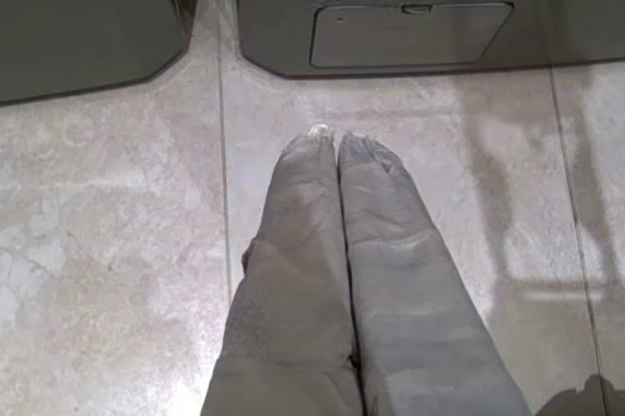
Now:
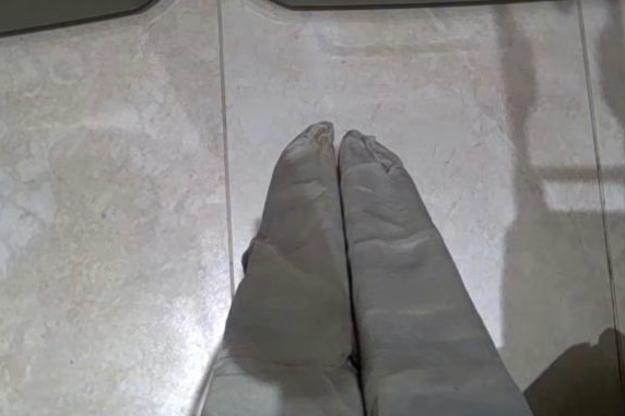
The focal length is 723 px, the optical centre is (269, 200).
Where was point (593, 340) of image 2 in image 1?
[579, 386]
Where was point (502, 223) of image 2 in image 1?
[487, 274]
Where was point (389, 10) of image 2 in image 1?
[376, 79]
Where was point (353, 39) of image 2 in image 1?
[344, 105]
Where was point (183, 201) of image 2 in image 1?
[185, 254]
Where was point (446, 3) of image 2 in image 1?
[428, 73]
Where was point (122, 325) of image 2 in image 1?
[126, 373]
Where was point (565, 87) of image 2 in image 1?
[541, 148]
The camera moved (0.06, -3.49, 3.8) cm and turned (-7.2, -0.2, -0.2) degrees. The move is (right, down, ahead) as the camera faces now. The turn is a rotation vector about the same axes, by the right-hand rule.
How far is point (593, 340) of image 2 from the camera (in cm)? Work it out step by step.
Match in image 1: (579, 386)
Lens distortion: small
Without the rotation = (579, 386) rotated by (7.2, 0.2, 0.2) degrees = (574, 293)
Disparity in y = 293 - 340 = -47 px
Pixels from centre = 293 - 200 = 93 px
Depth = (focal length × move down - pixels from centre × move ahead) / disparity = (723 × (-3.49) - 93 × 3.8) / (-47) = (-2523.27 - 353.4) / (-47) = -2876.67 / (-47) = 61.2 cm
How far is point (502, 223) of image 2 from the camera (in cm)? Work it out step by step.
Match in image 1: (487, 274)
Lens distortion: small
Without the rotation = (487, 274) rotated by (7.2, 0.2, 0.2) degrees = (489, 184)
Disparity in y = 184 - 223 = -39 px
Pixels from centre = 184 - 200 = -16 px
Depth = (focal length × move down - pixels from centre × move ahead) / disparity = (723 × (-3.49) - (-16) × 3.8) / (-39) = (-2523.27 - (-60.8)) / (-39) = -2462.47 / (-39) = 63.1 cm
